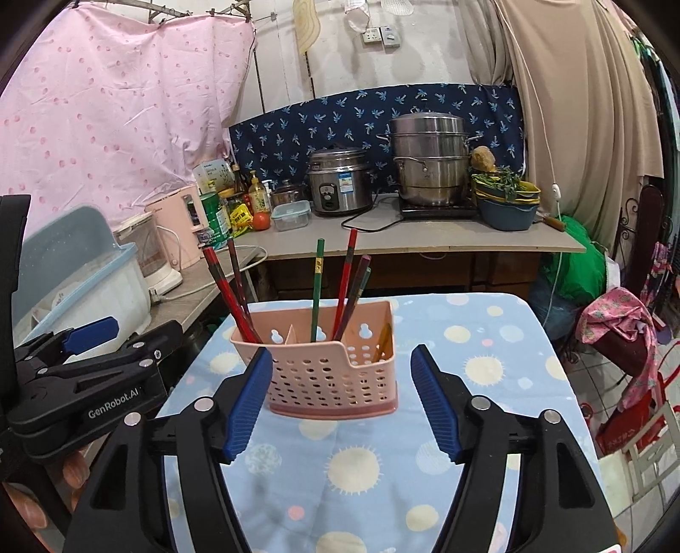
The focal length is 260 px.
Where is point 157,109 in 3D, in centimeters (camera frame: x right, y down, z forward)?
(-71.4, -68.5, 65.4)

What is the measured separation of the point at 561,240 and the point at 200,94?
1.52 metres

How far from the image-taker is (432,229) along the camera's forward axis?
2.572 feet

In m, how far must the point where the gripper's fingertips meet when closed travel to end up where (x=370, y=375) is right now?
0.17

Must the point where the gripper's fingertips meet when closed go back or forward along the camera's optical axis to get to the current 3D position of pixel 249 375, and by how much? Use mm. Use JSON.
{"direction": "back", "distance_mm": 34}

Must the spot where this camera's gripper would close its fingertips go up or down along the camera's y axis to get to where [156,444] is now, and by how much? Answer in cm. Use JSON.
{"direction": "down", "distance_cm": 1.7}

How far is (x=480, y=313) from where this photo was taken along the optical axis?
45.6 cm

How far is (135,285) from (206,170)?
0.84 meters

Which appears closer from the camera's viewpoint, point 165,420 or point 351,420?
point 165,420

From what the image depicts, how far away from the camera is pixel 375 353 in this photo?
0.33 m

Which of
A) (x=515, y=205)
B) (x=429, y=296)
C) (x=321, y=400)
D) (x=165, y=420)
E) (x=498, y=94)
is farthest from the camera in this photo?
(x=498, y=94)

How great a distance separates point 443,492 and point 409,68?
1475 mm

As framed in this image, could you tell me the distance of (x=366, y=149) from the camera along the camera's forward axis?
3.601 feet

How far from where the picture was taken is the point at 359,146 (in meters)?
1.09

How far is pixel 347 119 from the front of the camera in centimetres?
102.1

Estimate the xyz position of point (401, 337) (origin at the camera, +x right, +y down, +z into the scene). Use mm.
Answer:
(103, 89, 443)

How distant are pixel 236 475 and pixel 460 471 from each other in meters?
0.28

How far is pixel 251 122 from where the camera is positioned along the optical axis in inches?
42.83

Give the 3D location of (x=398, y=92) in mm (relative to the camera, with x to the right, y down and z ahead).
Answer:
(246, -849, 908)

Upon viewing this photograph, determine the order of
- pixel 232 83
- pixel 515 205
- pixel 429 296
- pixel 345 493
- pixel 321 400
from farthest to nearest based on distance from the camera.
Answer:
pixel 232 83
pixel 515 205
pixel 429 296
pixel 321 400
pixel 345 493

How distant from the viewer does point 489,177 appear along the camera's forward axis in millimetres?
730

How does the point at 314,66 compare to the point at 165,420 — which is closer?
the point at 165,420

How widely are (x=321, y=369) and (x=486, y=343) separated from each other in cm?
29.1

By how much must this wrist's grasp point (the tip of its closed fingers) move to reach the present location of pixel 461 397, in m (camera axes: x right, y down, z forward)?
(0.041, 0.003, -0.049)

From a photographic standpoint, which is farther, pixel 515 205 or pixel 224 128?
pixel 224 128

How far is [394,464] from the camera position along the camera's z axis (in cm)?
25.3

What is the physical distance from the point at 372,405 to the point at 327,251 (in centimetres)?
50.1
